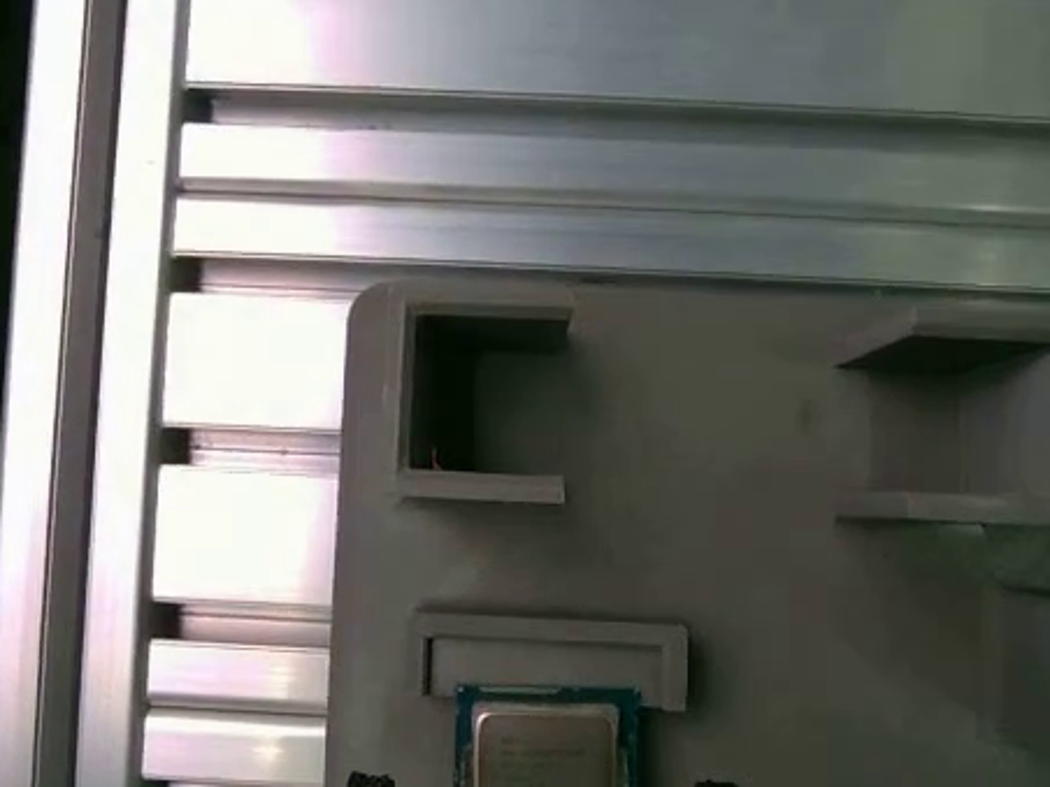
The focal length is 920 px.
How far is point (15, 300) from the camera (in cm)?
21.3
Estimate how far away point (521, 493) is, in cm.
16.3
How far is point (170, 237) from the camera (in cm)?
21.5
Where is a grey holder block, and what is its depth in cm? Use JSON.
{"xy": [463, 646], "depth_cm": 19.2}
